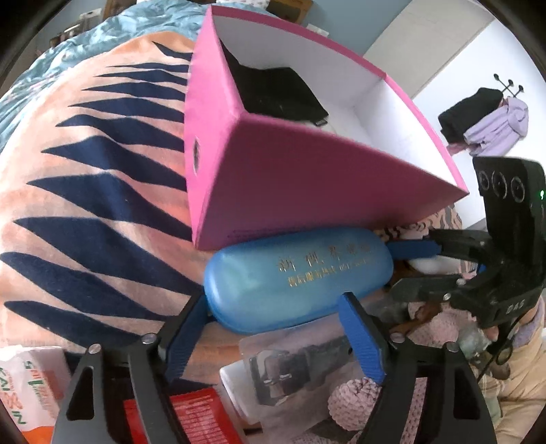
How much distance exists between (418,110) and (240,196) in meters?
0.300

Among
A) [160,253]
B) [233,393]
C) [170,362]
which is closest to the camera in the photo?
[170,362]

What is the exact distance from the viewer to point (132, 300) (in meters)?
0.095

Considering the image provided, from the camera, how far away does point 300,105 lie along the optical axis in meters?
0.189

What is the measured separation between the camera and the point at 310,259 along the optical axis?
0.406 ft

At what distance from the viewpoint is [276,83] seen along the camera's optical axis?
183mm

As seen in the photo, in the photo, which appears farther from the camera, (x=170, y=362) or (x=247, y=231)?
(x=247, y=231)

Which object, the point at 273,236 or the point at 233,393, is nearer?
the point at 233,393

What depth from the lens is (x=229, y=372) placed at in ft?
0.300

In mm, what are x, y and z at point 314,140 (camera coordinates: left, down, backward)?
(-11, -29, -54)

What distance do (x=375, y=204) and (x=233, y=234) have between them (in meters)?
0.087

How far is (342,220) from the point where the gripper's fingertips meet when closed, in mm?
67

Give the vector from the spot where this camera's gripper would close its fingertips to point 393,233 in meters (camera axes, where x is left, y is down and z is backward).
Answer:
(-0.139, -0.044, -0.086)

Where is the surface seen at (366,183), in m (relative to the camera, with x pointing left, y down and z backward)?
(-0.042, -0.026, -0.086)

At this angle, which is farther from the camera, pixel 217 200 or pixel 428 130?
pixel 428 130

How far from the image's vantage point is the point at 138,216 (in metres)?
0.111

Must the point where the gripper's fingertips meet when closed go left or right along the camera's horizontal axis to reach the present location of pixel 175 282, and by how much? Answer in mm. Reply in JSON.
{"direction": "left", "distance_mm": 56}

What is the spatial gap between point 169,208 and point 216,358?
9.8cm

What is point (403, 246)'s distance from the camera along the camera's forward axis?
17.2 centimetres

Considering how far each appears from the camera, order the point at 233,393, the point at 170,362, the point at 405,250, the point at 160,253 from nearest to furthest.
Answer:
the point at 170,362 → the point at 233,393 → the point at 160,253 → the point at 405,250

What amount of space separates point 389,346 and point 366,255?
0.085 meters

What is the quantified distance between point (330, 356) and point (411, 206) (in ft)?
0.424

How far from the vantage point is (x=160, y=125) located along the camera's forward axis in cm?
14.3

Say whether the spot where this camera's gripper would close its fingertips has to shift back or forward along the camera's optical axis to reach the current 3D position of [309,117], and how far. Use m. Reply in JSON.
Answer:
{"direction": "forward", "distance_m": 0.064}

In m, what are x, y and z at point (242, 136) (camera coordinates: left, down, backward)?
(0.008, -0.026, -0.047)

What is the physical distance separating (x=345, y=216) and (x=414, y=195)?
0.177 ft

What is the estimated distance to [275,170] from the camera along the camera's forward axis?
64 mm
